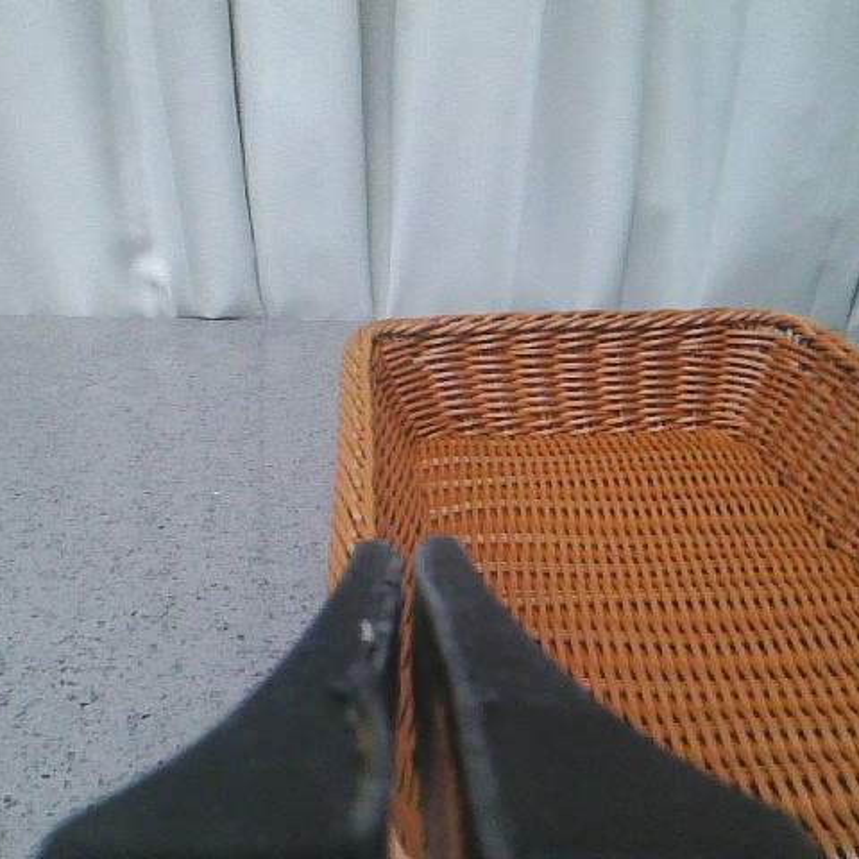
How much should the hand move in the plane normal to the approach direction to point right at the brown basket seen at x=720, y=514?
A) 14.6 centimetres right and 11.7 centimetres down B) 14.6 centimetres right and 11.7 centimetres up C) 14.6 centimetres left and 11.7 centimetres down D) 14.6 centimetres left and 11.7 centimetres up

A

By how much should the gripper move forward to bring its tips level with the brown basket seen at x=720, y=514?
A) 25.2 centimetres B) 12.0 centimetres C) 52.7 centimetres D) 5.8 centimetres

A

